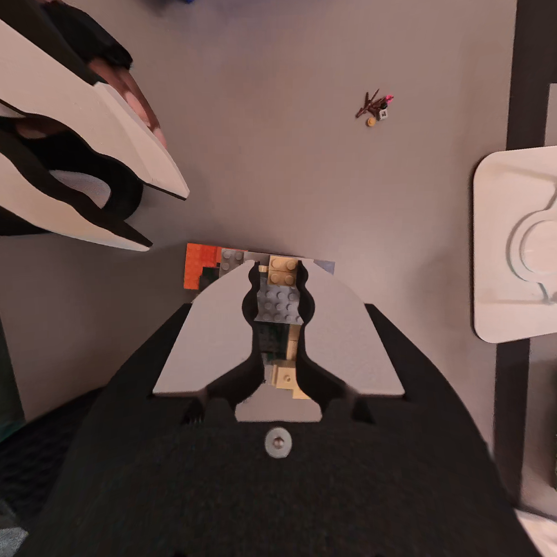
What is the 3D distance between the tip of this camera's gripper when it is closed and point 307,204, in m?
0.14

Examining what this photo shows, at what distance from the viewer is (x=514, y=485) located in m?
0.33

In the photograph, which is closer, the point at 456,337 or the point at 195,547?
the point at 195,547

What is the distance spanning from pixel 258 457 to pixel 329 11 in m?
0.35

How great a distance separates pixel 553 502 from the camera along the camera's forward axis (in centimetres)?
34.3

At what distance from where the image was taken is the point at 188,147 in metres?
0.23

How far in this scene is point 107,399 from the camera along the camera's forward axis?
0.200 feet

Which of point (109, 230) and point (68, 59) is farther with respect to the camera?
point (109, 230)

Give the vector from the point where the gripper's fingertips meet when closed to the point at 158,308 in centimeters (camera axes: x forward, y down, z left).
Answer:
(10.9, 4.1, 13.0)

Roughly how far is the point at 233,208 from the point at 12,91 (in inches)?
6.45

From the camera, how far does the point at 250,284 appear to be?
10.5 centimetres

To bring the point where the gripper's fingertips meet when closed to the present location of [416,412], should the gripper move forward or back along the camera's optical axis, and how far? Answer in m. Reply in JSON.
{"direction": "back", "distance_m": 0.085}

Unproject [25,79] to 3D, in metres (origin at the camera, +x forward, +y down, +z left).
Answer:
(0.093, -0.079, 0.101)

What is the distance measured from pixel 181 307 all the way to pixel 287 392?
23.2 centimetres

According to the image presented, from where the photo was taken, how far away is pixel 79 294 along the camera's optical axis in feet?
0.80

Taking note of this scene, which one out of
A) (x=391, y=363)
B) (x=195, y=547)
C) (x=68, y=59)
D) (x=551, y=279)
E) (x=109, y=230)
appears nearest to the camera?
(x=195, y=547)

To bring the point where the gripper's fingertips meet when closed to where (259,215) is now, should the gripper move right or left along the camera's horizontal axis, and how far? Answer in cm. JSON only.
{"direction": "left", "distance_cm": 2.1}

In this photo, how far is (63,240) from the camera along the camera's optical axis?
0.23 m

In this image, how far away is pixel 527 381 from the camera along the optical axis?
1.020 ft

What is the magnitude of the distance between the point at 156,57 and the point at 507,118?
0.38 metres

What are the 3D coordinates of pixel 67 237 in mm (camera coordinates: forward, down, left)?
(235, -41, 212)

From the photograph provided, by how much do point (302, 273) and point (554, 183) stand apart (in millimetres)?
362

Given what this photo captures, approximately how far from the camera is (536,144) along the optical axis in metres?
0.27

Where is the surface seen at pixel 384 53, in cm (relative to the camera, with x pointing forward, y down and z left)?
(24.0, -23.1, -10.9)

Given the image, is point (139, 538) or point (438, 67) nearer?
point (139, 538)

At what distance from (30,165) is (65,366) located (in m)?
0.23

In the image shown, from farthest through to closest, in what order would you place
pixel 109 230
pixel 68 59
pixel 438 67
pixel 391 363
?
pixel 438 67
pixel 109 230
pixel 68 59
pixel 391 363
